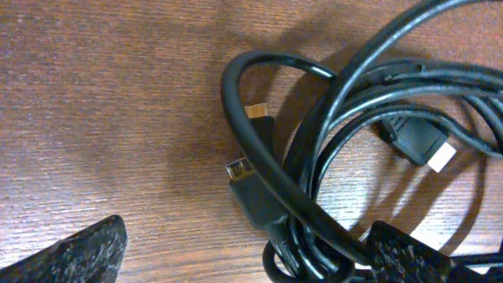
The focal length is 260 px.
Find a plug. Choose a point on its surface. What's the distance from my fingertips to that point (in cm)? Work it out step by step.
Where the fingertips would meet: pixel (249, 232), depth ≈ 9.5 cm
Plug: pixel (414, 136), depth ≈ 12.2 cm
Forward = object depth - fingertip depth = 12.2 - 9.5 = 2.7 cm
Right of the fingertips ≈ 8.0 cm
Down from the fingertips ≈ -3.6 cm
Straight-line distance = sqrt(forward^2 + right^2 + down^2) = sqrt(2.7^2 + 8.0^2 + (-3.6)^2) = 9.2 cm
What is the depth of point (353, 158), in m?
0.13
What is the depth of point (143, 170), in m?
0.12
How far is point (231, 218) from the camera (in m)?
0.12
